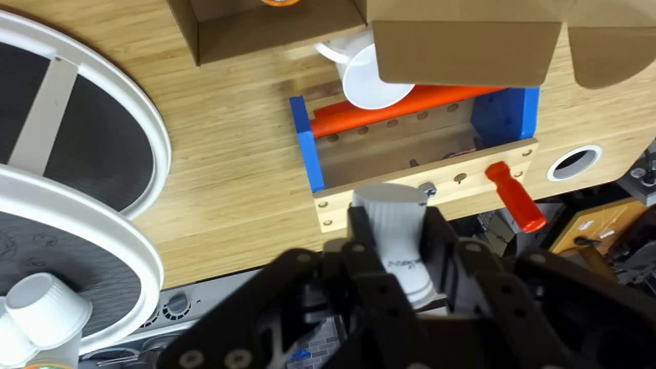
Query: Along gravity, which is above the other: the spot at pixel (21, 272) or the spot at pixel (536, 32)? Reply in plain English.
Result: It's the spot at pixel (21, 272).
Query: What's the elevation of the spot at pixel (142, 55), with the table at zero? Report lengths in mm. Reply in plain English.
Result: It's 0 mm up.
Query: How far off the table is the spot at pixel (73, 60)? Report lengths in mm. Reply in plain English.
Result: It's 32 mm up.
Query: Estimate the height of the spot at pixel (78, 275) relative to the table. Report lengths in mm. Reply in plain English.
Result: It's 172 mm up.
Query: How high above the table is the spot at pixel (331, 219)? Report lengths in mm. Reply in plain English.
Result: It's 121 mm up.
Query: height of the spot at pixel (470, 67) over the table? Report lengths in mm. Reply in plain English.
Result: Its height is 150 mm.
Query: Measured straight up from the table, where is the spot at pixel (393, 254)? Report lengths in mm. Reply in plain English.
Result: It's 290 mm up.
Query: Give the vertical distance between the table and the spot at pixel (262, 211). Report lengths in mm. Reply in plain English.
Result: Its height is 0 mm.
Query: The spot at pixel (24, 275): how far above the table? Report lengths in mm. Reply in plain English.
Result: Its height is 169 mm.
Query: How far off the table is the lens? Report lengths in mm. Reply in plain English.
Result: It's 358 mm up.
